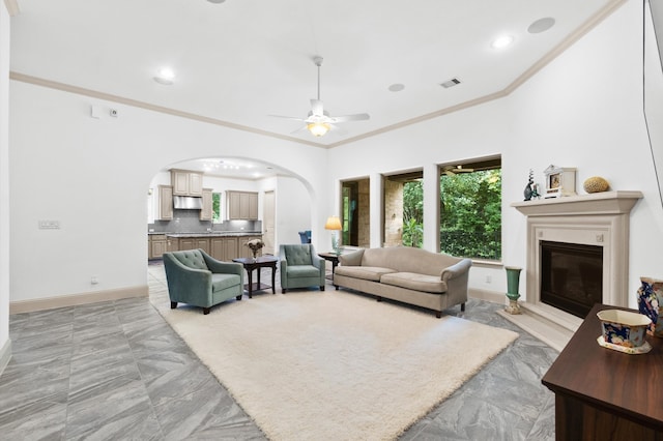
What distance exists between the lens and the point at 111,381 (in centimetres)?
247

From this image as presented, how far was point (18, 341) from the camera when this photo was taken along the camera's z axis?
3191mm

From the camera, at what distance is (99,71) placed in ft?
13.4

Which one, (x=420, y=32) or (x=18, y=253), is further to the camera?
(x=18, y=253)

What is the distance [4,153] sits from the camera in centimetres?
267

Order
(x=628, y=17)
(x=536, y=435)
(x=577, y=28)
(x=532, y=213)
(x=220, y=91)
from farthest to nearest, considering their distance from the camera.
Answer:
(x=220, y=91)
(x=532, y=213)
(x=577, y=28)
(x=628, y=17)
(x=536, y=435)

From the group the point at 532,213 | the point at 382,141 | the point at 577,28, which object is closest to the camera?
the point at 577,28

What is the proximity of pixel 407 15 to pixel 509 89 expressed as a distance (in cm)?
241

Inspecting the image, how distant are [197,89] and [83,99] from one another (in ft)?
5.59

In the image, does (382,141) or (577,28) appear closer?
(577,28)

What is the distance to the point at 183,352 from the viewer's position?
9.85ft

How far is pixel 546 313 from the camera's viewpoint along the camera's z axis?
365 centimetres

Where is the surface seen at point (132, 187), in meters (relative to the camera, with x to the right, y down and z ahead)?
(-3.22, -0.53, 5.01)

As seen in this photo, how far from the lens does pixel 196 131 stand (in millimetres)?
5676

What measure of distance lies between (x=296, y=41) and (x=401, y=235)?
422cm

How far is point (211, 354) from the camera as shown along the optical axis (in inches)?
116

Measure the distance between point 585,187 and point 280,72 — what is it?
3.71 m

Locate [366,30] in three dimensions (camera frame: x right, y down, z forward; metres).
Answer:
(0.36, -1.97, 3.22)

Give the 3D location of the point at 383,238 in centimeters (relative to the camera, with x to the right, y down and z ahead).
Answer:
(112, 39, 662)

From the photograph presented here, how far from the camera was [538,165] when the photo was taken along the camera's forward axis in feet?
13.0

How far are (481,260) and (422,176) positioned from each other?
74.7 inches

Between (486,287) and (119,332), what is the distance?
5059 millimetres

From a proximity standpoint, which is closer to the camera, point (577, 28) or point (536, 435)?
point (536, 435)
